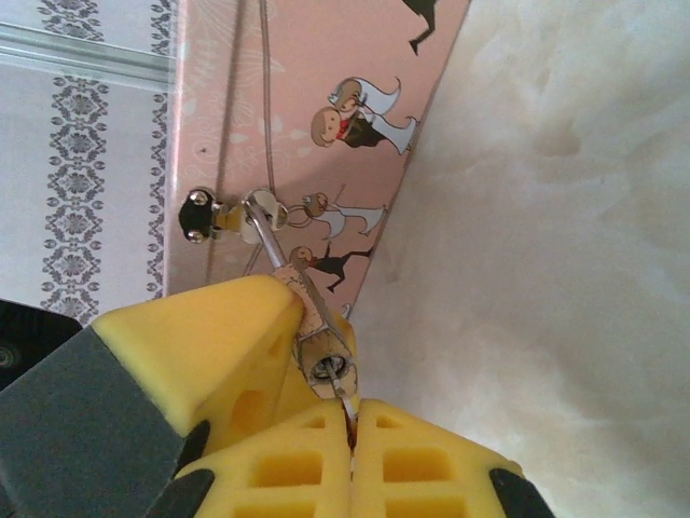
the padlock at (x=323, y=335) ↔ the thin metal key at (x=345, y=398) distance:
1.5 centimeters
the thin metal key at (x=345, y=398) observed depth:
9.2 centimeters
less depth (point (x=380, y=173) vs point (x=549, y=125)):
Point (x=549, y=125)
further back: point (x=114, y=236) or the padlock at (x=323, y=335):
Point (x=114, y=236)
point (x=452, y=380) or point (x=651, y=186) nearer camera:
Point (x=651, y=186)
